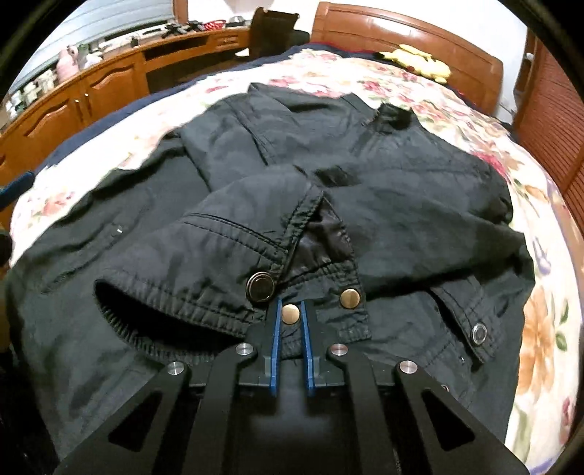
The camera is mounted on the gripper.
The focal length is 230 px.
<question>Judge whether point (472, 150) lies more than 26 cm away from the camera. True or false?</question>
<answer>true</answer>
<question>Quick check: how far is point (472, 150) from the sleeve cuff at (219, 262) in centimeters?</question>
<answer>roughly 67 cm</answer>
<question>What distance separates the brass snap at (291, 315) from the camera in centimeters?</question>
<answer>roughly 11 cm</answer>
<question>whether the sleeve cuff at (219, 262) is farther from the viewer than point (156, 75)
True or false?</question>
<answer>false</answer>
